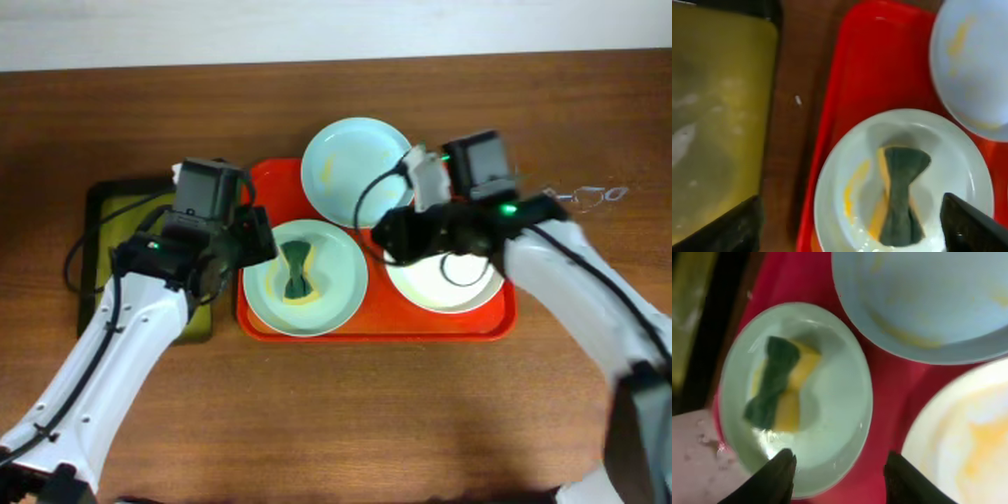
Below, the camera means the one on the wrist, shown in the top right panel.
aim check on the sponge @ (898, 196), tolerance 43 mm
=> No.
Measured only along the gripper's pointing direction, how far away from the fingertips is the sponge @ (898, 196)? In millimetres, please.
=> Approx. 94 mm.
